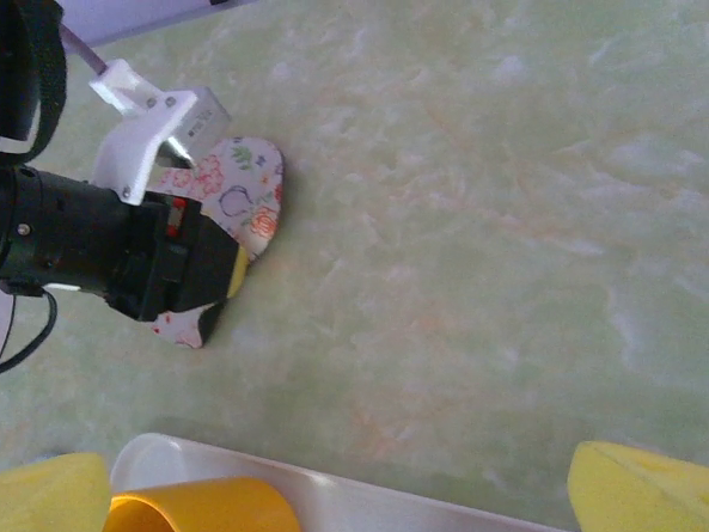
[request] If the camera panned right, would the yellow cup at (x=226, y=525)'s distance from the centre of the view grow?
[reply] yes
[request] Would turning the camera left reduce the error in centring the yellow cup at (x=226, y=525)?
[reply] yes
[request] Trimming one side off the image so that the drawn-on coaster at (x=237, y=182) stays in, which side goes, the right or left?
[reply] right
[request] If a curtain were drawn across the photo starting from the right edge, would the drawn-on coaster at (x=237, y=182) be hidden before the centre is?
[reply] no
